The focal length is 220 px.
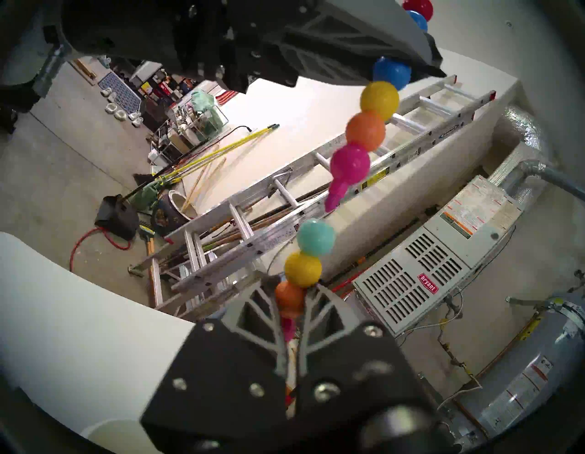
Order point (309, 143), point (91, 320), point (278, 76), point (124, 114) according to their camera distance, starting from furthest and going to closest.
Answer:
point (124, 114), point (309, 143), point (91, 320), point (278, 76)

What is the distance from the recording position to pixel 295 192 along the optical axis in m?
1.683

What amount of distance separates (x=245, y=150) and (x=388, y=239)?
1.616 meters

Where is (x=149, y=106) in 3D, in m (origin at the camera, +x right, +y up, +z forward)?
(-2.449, 2.022, 3.547)

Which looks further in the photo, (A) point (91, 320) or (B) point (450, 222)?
(B) point (450, 222)

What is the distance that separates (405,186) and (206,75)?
61.24 inches

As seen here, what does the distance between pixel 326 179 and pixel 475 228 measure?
96.4cm

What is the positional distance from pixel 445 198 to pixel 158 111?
453.4 centimetres

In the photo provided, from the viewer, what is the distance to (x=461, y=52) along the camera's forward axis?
1.660 meters

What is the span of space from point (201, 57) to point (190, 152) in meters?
2.935

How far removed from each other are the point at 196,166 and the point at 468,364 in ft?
9.402

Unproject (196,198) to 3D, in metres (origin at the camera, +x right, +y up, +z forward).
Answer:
(-0.926, 0.233, 2.198)

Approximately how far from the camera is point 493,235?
100.6cm

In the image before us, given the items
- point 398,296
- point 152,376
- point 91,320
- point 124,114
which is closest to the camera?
point 91,320

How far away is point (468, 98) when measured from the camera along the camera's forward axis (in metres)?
1.376

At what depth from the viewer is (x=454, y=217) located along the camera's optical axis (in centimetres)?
114.4

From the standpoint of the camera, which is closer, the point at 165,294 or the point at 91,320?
the point at 91,320

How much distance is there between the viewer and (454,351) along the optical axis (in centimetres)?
136.4

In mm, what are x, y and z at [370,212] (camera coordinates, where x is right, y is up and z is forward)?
(521, 62, 1405)

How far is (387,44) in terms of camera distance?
0.246 feet

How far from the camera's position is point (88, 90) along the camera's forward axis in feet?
7.098

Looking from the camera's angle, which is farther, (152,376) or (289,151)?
(289,151)

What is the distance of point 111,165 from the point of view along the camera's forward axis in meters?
1.835
